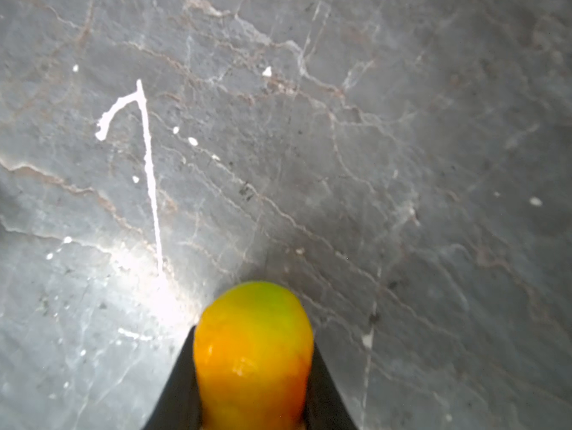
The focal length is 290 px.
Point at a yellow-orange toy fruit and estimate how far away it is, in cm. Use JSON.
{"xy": [268, 397], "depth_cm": 6.5}
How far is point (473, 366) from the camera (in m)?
0.09
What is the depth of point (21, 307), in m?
0.11
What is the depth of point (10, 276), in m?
0.11
